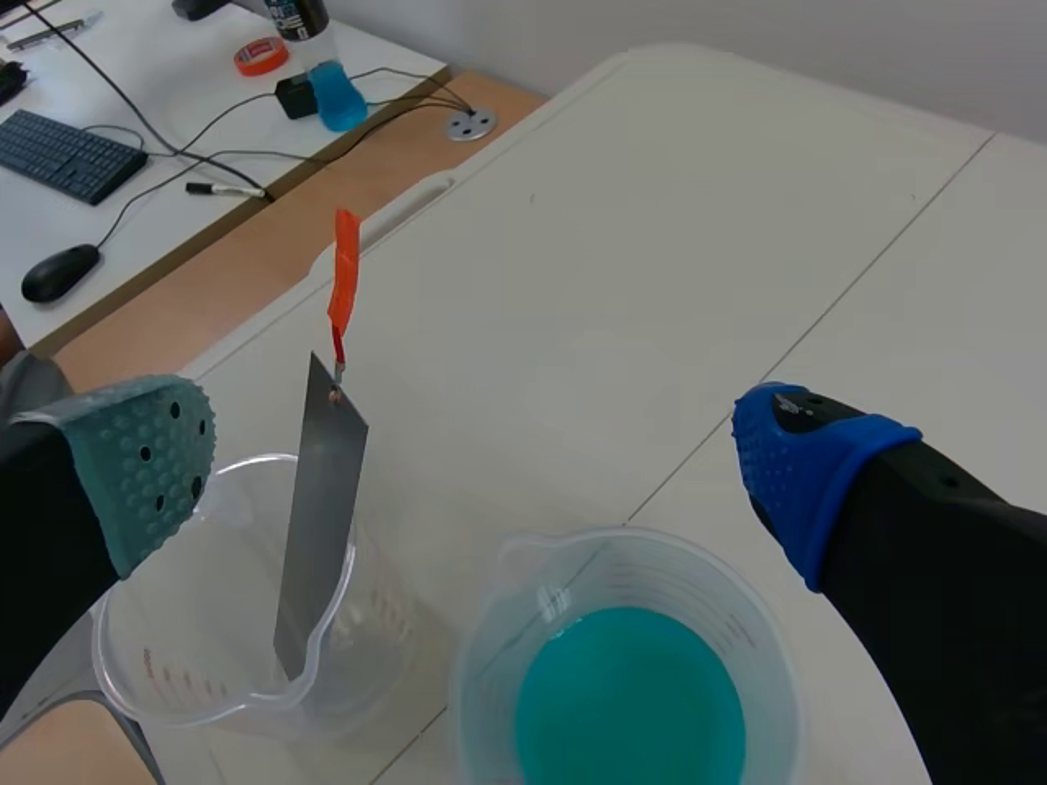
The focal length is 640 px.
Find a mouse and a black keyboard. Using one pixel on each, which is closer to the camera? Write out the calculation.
Mouse: pixel (53, 277), depth: about 80.8 cm
Black keyboard: pixel (74, 162), depth: about 98.0 cm
Compare the depths: 80.8 < 98.0
Closer to the camera: mouse
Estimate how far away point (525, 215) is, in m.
0.418
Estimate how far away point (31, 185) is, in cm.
99.4
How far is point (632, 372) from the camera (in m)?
0.335
